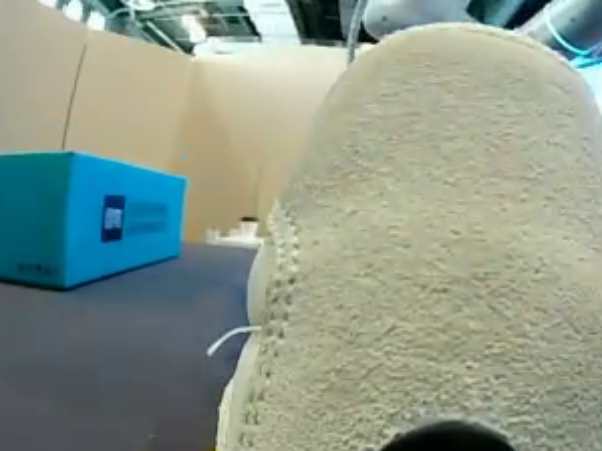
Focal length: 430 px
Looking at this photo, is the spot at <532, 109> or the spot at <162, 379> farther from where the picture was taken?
spot at <162, 379>

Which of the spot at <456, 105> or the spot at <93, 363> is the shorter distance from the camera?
spot at <456, 105>

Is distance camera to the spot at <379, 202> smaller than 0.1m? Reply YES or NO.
YES

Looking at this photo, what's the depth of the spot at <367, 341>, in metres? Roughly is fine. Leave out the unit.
0.06

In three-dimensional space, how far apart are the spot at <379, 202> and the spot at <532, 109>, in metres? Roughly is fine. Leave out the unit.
0.03

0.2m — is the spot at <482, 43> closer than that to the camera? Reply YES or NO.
YES

